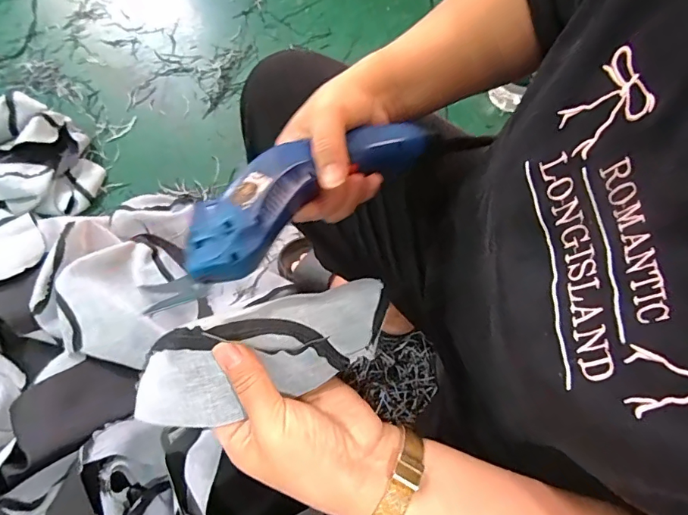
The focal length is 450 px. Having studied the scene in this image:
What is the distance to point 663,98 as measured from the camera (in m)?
0.21

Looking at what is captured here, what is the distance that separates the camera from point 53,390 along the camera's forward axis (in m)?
0.59

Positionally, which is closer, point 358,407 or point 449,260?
point 358,407

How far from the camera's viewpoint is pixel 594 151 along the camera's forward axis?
0.769 feet

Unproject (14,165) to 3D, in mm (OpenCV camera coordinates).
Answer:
(-632, -176, 864)

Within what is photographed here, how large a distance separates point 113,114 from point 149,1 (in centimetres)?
33.2

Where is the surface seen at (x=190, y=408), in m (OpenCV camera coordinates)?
(-0.096, 0.094, 0.282)

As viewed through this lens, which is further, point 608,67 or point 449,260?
point 449,260

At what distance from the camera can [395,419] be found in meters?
0.70

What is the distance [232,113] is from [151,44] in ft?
0.93

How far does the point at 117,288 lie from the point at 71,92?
57.4 centimetres

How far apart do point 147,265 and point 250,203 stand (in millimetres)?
519

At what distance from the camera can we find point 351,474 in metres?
0.25

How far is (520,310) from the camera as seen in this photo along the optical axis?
25.6cm

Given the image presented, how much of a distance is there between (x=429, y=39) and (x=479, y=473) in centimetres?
32.0

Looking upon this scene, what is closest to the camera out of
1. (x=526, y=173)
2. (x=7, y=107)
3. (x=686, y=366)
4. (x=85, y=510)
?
(x=686, y=366)

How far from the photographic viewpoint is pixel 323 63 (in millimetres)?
479

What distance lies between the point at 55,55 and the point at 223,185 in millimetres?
551

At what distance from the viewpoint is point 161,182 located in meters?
0.94

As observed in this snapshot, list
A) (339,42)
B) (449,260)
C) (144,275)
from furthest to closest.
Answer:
(339,42) → (144,275) → (449,260)

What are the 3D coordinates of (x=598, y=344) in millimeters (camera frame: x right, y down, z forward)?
(121, 41, 214)

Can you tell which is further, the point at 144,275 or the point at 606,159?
the point at 144,275

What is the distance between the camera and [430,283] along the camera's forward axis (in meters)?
0.40
